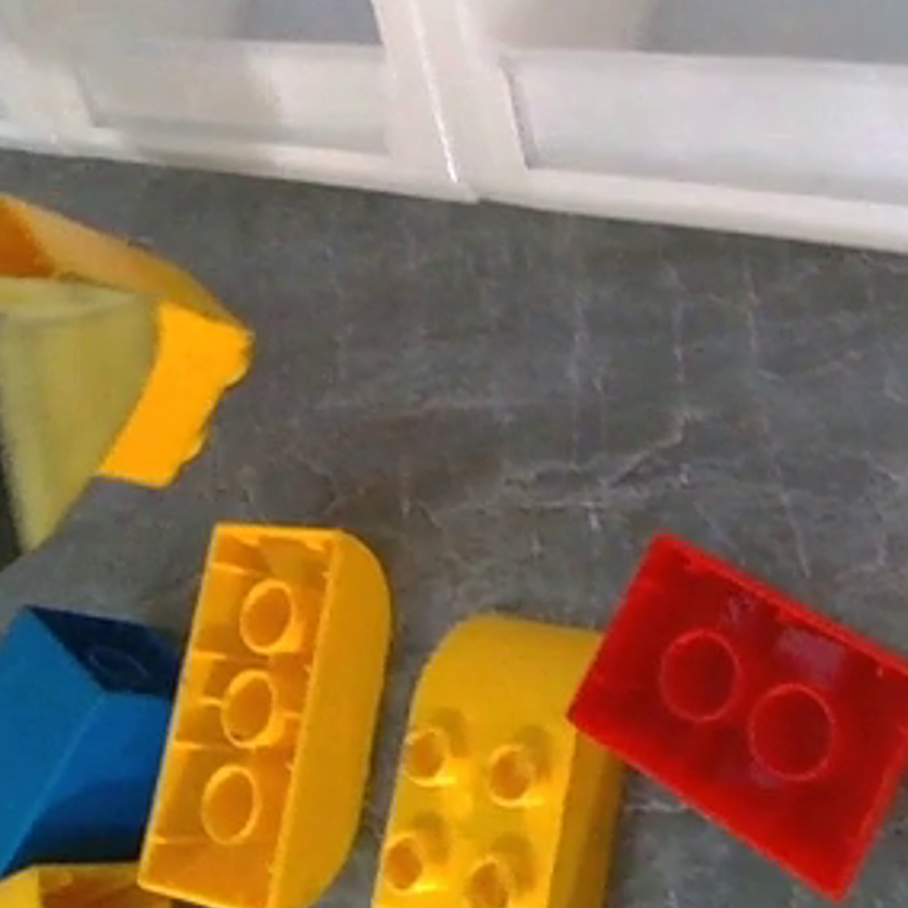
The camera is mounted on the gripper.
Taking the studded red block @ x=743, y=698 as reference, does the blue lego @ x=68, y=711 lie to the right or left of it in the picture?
Left.
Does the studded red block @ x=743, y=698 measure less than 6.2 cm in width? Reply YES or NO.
YES.
